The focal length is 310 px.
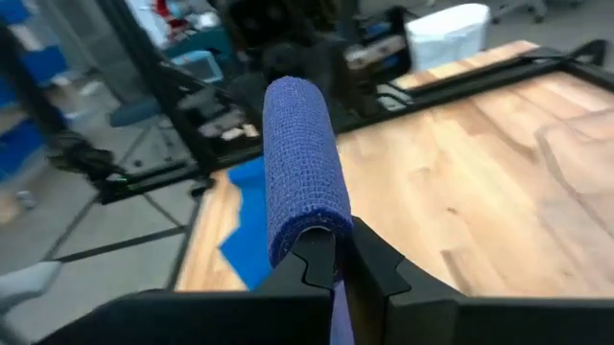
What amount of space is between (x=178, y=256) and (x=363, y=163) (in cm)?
34.2

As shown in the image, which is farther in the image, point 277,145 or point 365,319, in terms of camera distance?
point 277,145

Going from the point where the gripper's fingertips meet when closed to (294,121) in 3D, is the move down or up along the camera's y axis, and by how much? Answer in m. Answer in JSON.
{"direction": "up", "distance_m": 0.040}

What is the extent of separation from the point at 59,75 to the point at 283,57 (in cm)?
431.1

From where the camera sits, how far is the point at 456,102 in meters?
0.600

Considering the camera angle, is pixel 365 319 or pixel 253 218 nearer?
pixel 365 319

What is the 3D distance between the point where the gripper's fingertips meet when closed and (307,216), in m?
0.021

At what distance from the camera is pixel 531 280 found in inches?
12.23

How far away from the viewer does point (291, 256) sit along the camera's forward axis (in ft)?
0.239

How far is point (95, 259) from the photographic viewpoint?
1958mm

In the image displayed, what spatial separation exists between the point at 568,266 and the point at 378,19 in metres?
0.307

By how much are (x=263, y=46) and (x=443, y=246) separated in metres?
0.301

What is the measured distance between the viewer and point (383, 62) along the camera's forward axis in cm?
24.1

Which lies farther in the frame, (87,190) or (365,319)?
(87,190)

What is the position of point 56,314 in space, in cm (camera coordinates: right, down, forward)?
(-137.9, 77.1, 167.5)

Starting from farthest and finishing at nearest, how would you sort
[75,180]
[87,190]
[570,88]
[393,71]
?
[75,180] > [87,190] > [570,88] > [393,71]

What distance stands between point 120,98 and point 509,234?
10.550ft

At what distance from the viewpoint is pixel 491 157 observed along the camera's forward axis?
1.503 ft

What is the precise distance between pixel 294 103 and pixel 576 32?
3227 millimetres

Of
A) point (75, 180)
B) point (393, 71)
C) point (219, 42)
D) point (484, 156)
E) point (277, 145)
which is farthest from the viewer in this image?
point (75, 180)

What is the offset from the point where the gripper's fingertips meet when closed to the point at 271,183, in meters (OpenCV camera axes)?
(-0.024, -0.015, 0.004)

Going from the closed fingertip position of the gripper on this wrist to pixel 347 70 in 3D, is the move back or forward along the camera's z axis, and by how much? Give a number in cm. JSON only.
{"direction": "forward", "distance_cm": 11.6}

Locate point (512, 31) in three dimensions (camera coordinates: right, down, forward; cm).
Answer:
(181.2, -126.7, 272.2)

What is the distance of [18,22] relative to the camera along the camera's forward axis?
306.1cm

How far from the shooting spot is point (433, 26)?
5.588 ft

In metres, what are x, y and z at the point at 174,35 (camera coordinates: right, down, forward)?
(-0.990, -1.016, 2.267)

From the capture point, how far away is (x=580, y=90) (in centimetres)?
51.6
